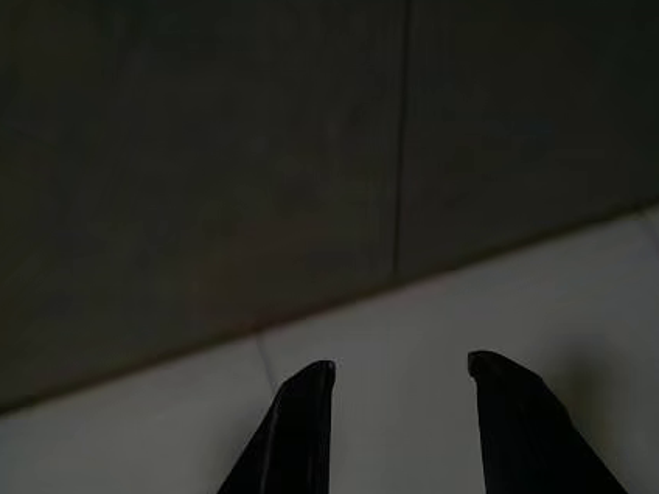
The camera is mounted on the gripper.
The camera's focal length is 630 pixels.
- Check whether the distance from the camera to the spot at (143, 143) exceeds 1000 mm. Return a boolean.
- False
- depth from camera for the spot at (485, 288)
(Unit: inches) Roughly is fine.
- 34 in
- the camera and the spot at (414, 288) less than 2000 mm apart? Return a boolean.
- True
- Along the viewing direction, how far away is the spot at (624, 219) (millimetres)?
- 918 mm
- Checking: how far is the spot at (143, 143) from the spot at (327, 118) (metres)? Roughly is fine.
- 0.14 m
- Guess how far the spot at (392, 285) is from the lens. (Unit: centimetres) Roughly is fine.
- 84 cm
